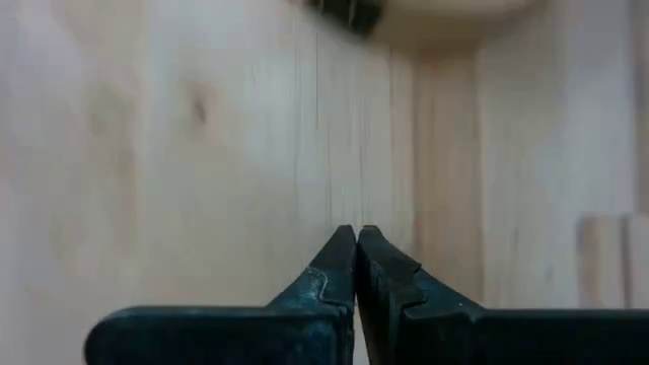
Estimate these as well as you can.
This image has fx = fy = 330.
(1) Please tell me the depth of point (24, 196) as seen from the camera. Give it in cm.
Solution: 10.6
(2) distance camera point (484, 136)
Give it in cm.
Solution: 13.9
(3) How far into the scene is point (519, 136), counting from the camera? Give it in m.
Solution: 0.141
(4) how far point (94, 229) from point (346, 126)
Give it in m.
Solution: 0.095
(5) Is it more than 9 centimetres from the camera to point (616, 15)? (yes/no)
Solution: Yes
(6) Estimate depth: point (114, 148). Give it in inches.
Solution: 4.4
